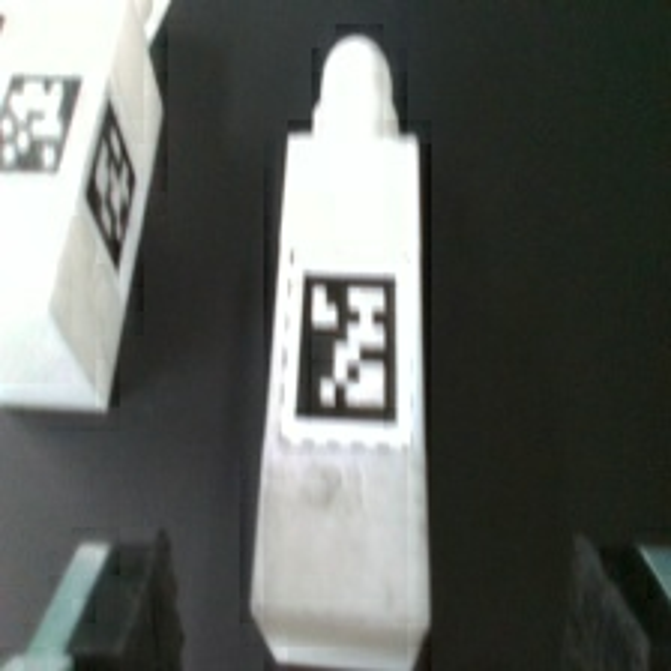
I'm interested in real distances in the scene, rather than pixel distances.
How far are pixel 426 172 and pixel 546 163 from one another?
0.038 metres

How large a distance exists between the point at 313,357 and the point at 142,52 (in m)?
0.089

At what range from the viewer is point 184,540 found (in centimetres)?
11.6

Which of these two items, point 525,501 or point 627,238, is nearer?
point 525,501

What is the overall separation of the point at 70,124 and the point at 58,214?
17mm

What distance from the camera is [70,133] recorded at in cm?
11.8

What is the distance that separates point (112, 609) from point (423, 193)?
10.8cm

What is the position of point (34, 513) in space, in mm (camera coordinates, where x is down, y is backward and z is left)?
(26, -119, 76)

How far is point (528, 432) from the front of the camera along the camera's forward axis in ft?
0.404

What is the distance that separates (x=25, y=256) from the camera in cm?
10.6

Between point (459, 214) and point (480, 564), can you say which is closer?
point (480, 564)

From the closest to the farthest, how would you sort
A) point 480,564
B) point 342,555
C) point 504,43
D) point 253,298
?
point 342,555 → point 480,564 → point 253,298 → point 504,43

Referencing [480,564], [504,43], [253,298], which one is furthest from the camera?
[504,43]

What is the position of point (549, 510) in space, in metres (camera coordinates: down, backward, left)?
(0.025, -0.117, -0.052)

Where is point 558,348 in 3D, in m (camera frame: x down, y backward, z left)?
(0.003, -0.130, -0.060)

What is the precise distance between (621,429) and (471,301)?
0.137 feet

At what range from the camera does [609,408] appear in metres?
0.125

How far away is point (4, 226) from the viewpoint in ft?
0.356

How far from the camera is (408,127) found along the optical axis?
0.509ft

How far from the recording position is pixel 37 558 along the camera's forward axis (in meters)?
0.115

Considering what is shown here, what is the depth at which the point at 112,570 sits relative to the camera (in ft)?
0.248

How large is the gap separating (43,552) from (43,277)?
4.0 cm
